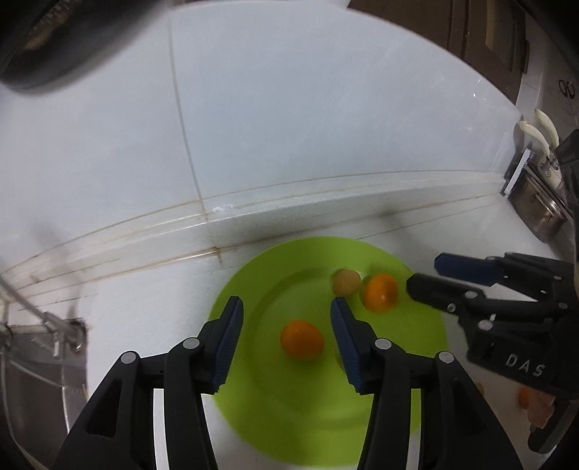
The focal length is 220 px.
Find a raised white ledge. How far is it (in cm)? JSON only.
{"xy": [253, 224], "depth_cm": 23.8}
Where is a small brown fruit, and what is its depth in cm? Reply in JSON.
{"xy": [346, 282], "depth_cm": 20.1}
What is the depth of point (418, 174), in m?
0.271
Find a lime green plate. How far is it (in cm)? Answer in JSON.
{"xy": [315, 416], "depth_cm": 13.5}
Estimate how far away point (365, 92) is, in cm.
16.5
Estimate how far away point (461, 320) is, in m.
0.077
